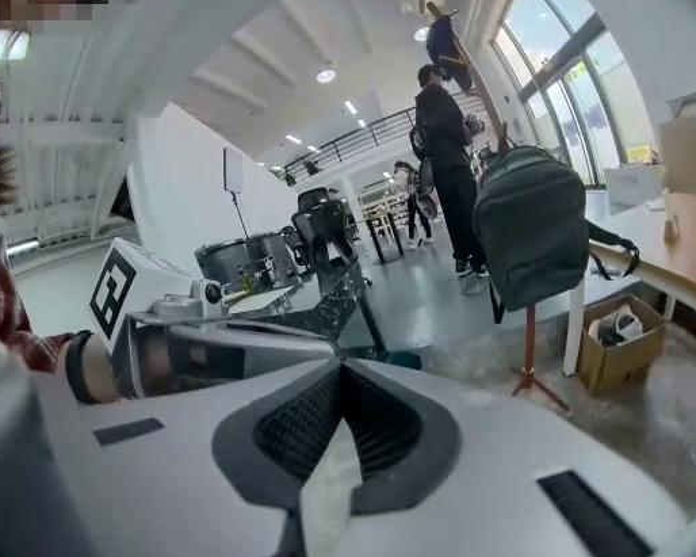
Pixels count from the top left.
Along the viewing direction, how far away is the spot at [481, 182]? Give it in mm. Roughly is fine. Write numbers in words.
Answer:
four hundred ninety-eight millimetres
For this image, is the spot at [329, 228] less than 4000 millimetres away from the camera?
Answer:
yes
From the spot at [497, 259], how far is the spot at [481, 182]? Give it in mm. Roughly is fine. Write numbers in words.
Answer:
two hundred twenty-nine millimetres
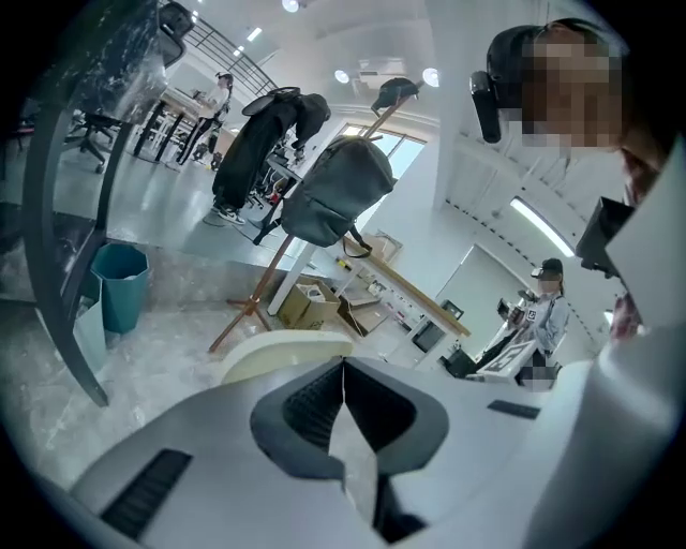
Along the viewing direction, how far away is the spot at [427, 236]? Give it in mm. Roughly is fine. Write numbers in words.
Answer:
three thousand four hundred thirty-one millimetres
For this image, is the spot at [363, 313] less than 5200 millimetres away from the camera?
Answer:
yes
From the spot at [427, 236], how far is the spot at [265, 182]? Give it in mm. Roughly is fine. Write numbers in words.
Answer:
three thousand five hundred sixty-two millimetres
